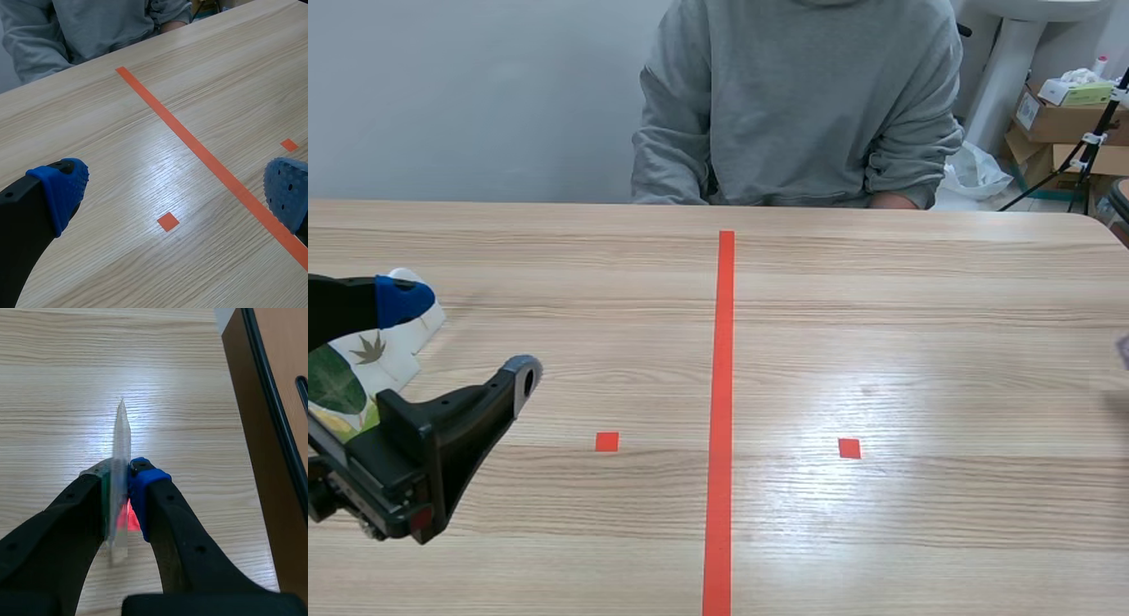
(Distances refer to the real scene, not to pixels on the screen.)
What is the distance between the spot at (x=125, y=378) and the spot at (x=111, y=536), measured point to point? Roughly 23.4 cm.
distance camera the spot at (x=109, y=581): Roughly 23.6 cm.
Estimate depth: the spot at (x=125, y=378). Roughly 30.8 cm.
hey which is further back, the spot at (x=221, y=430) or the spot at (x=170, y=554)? The spot at (x=221, y=430).
